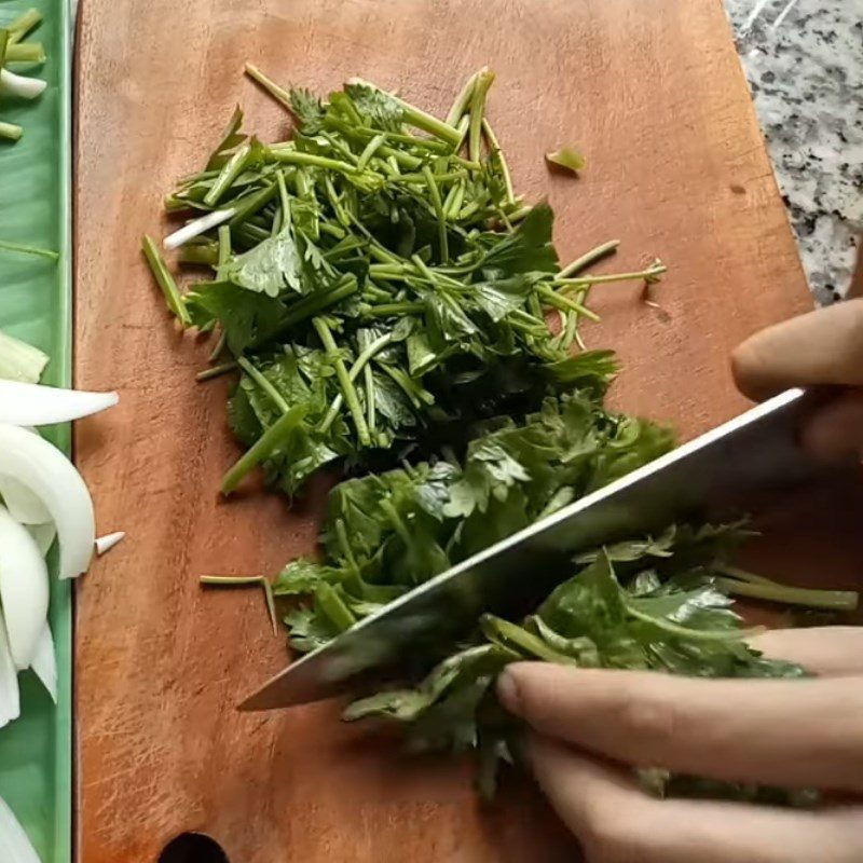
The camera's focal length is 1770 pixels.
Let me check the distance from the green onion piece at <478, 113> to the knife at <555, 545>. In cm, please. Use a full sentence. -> distance from the green onion piece at <478, 113> to the knife at <555, 545> is roughly 14.1 centimeters
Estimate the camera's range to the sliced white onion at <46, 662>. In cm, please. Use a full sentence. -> The distance from the camera to the sliced white onion at <46, 662> is 43.6 centimeters.
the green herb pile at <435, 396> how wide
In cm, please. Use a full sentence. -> Width-wise, the green herb pile at <435, 396> comes in at 14.3 centimeters.
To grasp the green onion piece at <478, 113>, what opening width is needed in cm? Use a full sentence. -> The green onion piece at <478, 113> is approximately 0.4 centimeters in width.
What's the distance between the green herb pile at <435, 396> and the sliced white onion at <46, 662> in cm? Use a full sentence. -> The distance of the green herb pile at <435, 396> from the sliced white onion at <46, 662> is about 12.0 centimeters.
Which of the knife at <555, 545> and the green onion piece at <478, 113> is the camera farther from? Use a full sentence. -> In this photo, of the knife at <555, 545> and the green onion piece at <478, 113>, the more distant one is the green onion piece.
